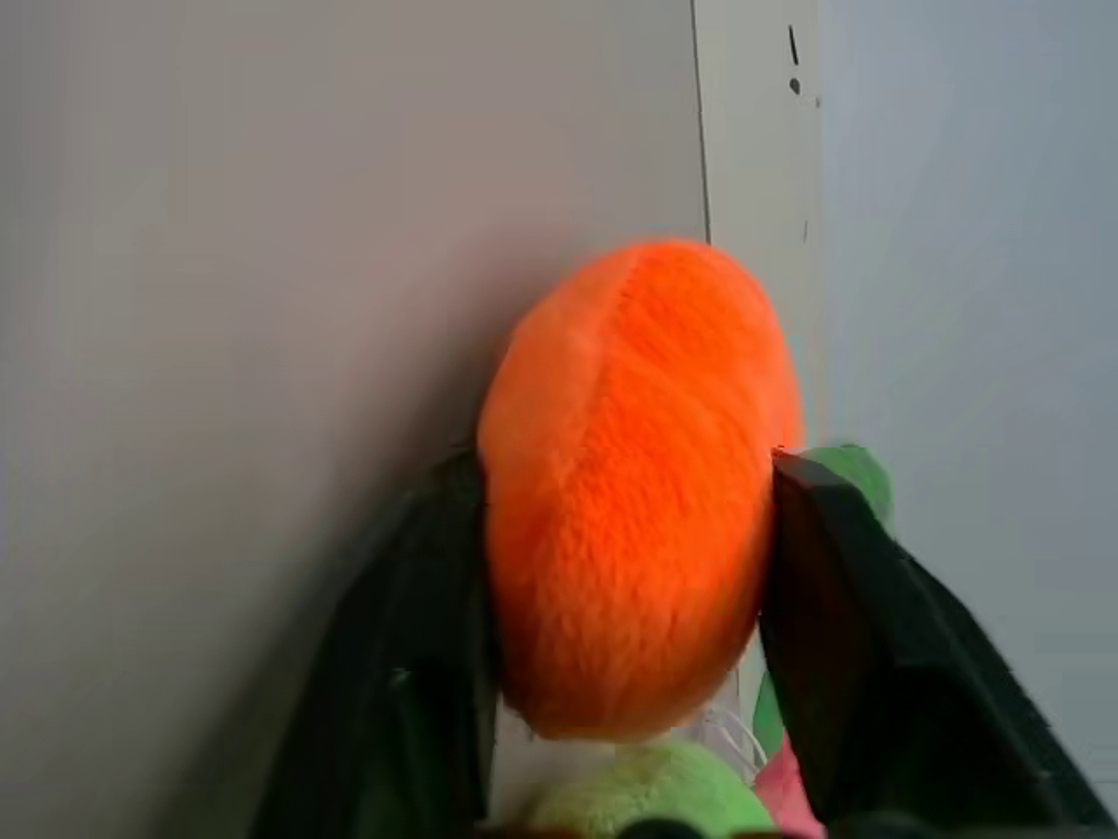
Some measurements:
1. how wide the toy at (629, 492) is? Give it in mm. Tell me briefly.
For the toy at (629, 492), the width is 33 mm.
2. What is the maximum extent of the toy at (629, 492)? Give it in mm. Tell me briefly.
The estimate for the length of the toy at (629, 492) is 62 mm.
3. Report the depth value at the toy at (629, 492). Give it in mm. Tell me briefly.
From the viewpoint of this photo, the toy at (629, 492) is 72 mm away.
